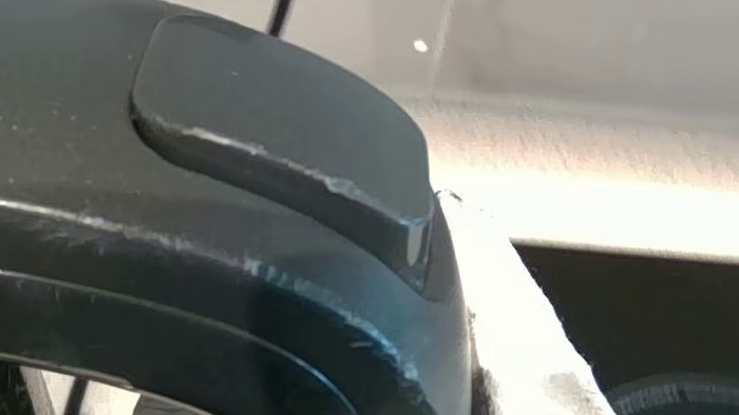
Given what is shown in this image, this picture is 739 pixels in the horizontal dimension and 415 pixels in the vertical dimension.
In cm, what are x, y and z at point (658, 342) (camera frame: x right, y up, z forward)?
(15.5, -7.4, 44.2)

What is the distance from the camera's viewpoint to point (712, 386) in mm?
429

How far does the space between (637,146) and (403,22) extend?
6.69 inches

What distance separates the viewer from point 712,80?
0.468m

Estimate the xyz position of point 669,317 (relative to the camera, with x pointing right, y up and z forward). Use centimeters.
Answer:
(16.4, -6.2, 45.4)

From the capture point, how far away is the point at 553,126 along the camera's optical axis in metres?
0.479

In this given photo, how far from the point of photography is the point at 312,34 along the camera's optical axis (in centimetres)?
42.1

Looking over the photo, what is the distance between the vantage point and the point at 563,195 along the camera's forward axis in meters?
0.500

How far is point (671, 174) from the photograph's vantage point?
1.660 feet

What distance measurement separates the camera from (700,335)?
1.476 ft

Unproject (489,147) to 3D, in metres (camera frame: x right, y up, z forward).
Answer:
(0.069, 0.035, 0.484)

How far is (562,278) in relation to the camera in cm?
45.8

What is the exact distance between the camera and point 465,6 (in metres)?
0.419
